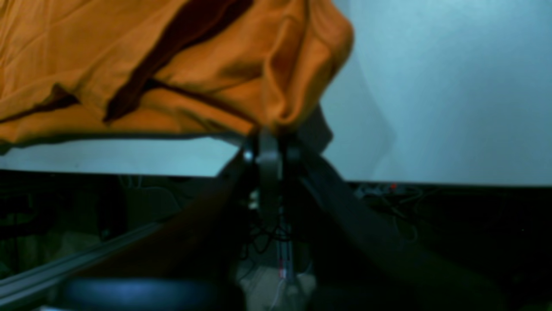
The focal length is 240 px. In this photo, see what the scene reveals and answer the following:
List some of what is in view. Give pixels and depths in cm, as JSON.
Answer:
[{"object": "t-shirt", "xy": [172, 73], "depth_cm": 14.2}]

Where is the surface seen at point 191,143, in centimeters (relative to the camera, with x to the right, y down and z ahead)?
(-5.7, -0.8, 15.8)

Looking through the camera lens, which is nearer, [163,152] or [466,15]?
[466,15]

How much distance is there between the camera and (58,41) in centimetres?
20.0

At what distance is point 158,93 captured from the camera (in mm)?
150

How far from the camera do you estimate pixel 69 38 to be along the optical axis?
0.195m

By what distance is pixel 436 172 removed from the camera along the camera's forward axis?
0.113m

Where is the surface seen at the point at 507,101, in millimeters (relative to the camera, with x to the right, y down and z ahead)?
(100, -23, 101)

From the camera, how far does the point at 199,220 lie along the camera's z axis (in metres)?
0.065

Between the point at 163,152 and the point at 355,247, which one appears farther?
the point at 163,152

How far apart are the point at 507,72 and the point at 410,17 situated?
1.89 inches

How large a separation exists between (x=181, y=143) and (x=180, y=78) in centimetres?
4.5

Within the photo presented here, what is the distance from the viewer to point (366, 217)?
6.5 centimetres

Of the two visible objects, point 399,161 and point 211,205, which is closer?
point 211,205

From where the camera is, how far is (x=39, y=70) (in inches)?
8.34

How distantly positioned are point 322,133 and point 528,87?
89mm

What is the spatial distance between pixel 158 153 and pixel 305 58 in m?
0.123

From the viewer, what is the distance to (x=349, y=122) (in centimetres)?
12.5
